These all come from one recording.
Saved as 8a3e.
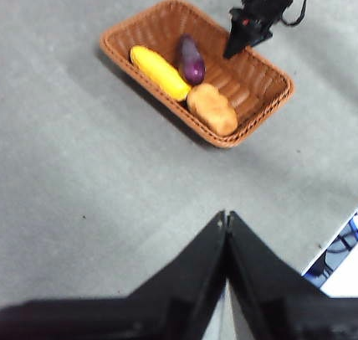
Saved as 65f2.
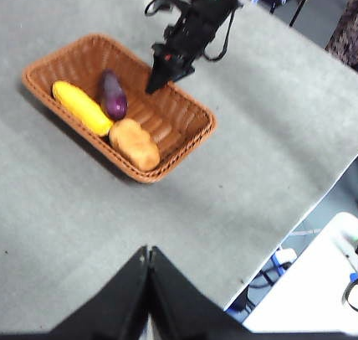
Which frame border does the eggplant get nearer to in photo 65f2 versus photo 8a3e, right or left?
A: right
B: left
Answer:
B
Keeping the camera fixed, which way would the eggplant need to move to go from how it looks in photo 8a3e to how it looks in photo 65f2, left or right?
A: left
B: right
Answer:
A
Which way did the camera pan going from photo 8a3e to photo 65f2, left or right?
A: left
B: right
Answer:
B
